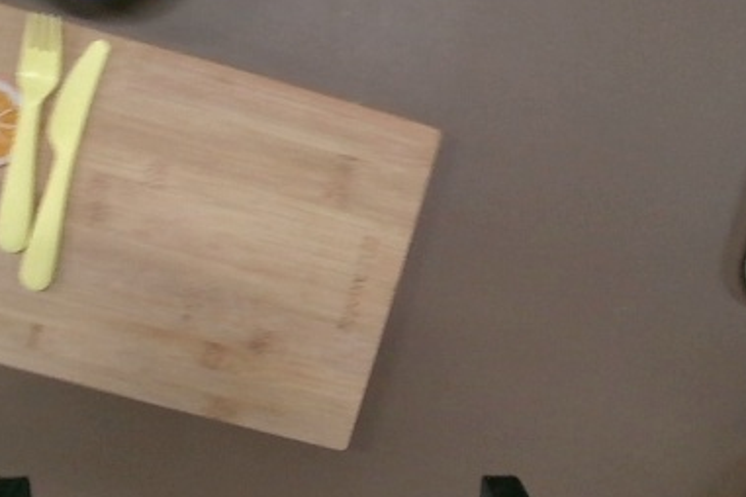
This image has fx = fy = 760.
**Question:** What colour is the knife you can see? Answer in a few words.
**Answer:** Pale yellow

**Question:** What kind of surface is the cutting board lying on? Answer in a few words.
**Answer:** A plain grey-brown flat surface

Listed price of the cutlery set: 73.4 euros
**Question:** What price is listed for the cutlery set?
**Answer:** The cutlery set is listed at 73.4 euros.

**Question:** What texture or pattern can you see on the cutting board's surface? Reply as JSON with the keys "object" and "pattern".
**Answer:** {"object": "cutting board", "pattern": "wood grain"}

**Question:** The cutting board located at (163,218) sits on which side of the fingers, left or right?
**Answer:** Left.

